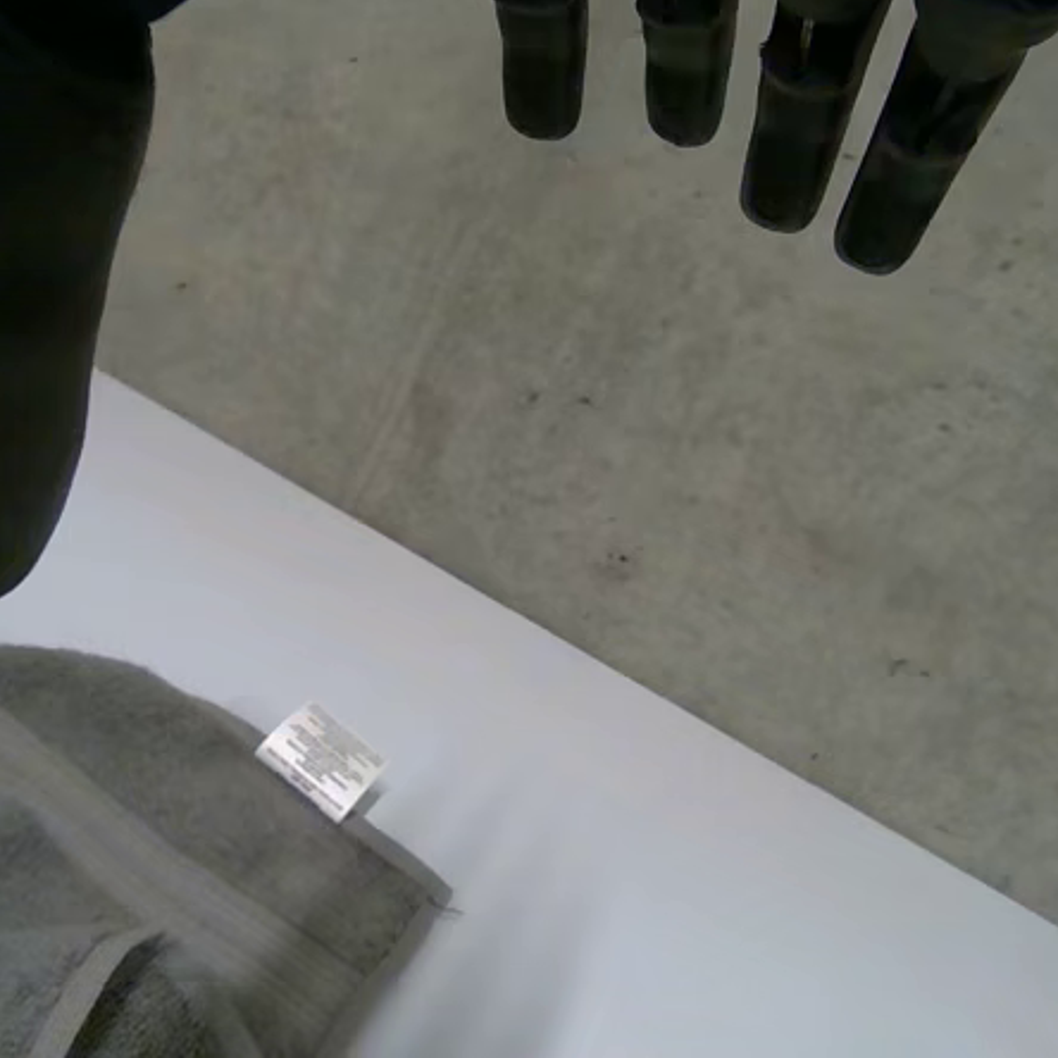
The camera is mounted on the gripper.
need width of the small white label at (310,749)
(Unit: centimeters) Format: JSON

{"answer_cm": 4.4}

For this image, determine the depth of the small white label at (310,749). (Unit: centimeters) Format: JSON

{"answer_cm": 39.2}

